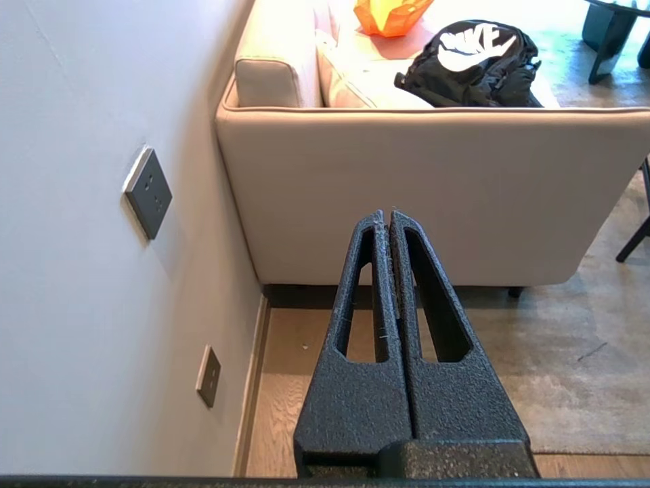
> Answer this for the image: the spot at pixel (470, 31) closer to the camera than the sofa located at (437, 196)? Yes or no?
No
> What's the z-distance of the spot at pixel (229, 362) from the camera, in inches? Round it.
~37in
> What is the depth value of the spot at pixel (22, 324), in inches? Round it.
~14in
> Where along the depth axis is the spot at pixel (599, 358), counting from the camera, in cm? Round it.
~116cm
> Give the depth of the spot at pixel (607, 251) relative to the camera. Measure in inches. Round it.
~55in
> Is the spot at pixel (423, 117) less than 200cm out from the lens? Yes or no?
Yes
